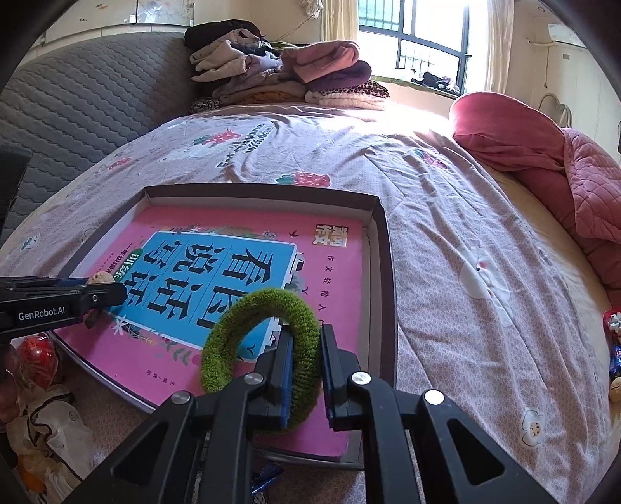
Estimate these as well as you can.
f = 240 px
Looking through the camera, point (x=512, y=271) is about 0.191 meters away.
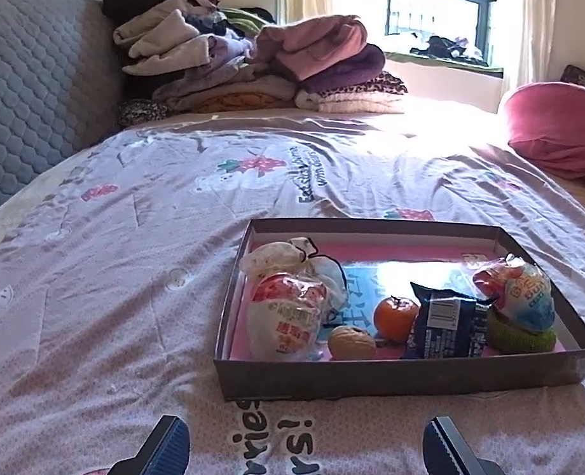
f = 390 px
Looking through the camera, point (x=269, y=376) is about 0.242 meters away.
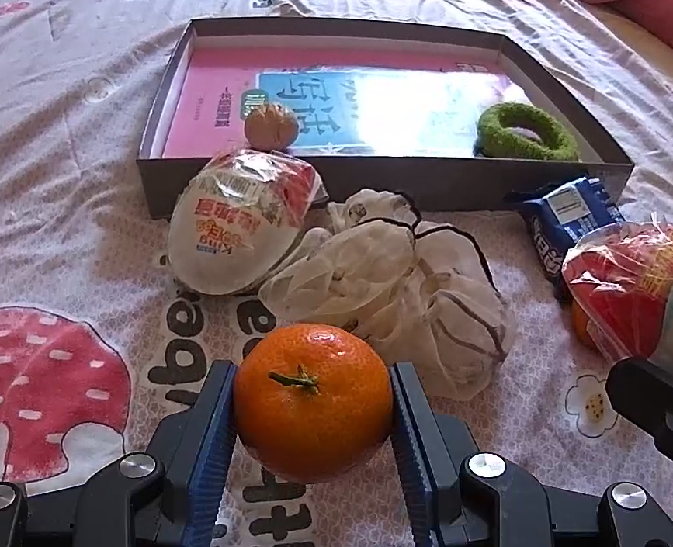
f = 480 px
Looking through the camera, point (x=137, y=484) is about 0.072 meters away.
